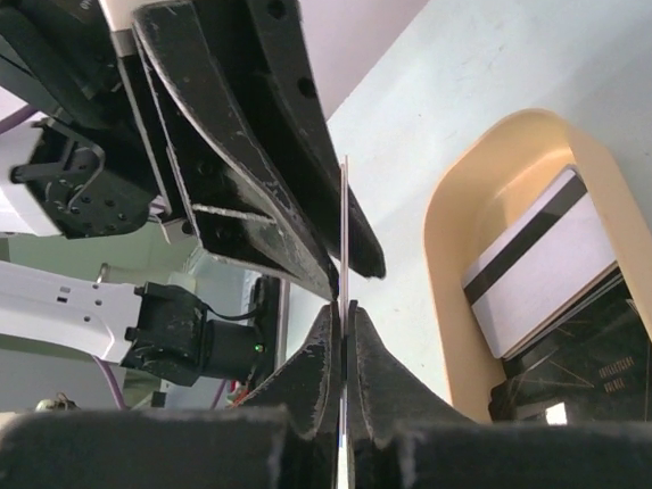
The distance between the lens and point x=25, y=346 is 79.4 inches.
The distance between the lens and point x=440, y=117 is 14.8 inches.
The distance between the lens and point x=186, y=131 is 7.7 inches.
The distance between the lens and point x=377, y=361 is 3.8 inches.
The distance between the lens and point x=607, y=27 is 10.2 inches.
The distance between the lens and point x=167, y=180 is 8.5 inches.
